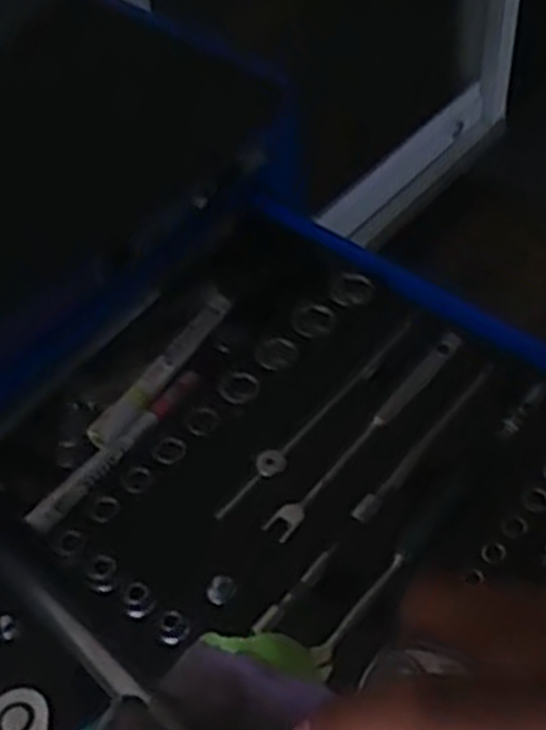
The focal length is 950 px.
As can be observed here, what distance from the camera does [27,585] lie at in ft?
1.584

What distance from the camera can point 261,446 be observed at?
0.569m

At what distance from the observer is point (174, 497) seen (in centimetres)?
54.0

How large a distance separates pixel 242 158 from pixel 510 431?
261mm

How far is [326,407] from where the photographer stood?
0.584m

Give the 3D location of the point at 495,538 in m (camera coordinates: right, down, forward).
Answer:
(0.123, 0.096, 0.512)

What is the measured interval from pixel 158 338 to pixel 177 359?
3.0 cm

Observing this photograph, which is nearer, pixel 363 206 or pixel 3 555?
pixel 3 555

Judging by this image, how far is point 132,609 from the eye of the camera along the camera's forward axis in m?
0.496

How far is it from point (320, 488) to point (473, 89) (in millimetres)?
1758

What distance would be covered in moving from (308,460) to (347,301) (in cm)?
12.8

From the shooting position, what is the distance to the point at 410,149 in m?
2.170

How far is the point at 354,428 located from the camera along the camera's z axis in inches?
22.78

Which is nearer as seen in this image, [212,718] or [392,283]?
[212,718]

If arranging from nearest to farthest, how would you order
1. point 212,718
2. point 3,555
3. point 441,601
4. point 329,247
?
point 441,601, point 212,718, point 3,555, point 329,247

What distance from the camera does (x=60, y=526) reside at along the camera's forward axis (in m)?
0.524

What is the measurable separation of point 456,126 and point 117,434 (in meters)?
1.770

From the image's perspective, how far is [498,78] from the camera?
211.4 cm

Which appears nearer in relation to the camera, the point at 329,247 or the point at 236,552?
the point at 236,552

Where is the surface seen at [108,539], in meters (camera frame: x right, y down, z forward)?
(-0.089, 0.096, 0.520)

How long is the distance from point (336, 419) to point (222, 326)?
0.332 ft

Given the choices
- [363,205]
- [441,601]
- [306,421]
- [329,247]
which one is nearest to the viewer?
[441,601]

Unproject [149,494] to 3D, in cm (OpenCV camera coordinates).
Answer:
(-7.0, 7.4, 54.0)
